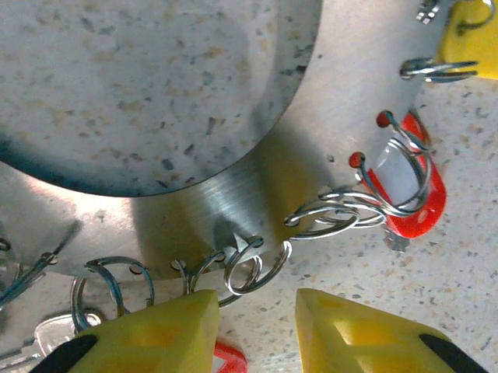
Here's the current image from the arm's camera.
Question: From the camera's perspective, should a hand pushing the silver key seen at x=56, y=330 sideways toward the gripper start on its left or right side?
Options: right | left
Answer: left

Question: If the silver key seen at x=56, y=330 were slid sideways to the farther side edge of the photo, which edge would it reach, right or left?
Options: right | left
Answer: right

